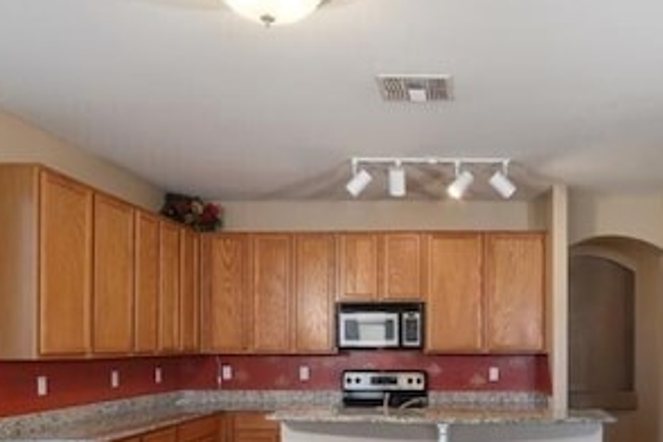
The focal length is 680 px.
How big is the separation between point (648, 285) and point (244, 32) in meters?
5.04

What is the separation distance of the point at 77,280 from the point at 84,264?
4.6 inches

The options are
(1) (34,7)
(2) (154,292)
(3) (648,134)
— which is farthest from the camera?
(2) (154,292)

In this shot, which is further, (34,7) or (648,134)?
(648,134)

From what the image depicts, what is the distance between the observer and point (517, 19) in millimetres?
2754

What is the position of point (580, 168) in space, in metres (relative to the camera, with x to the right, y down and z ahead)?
(1.83, -0.40, 4.84)

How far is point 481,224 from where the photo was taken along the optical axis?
599cm

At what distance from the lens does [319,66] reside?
3.39 metres

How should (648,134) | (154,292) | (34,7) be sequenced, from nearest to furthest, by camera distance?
(34,7) → (648,134) → (154,292)

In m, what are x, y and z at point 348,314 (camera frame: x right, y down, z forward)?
(0.16, 0.81, 5.83)

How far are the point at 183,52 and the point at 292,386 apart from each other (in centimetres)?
357

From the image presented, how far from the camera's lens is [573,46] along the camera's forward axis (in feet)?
9.62

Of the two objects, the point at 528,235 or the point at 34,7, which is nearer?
the point at 34,7

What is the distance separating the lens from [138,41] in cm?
329

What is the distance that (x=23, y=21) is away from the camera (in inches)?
126

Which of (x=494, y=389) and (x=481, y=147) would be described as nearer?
(x=481, y=147)

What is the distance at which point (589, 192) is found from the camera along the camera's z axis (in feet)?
18.4

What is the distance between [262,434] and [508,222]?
2.83m

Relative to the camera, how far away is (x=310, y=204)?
6345 millimetres

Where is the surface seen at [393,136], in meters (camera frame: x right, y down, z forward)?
(0.41, -0.51, 4.36)

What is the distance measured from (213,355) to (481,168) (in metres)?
3.00

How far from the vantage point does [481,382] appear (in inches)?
227

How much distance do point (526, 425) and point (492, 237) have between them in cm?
252
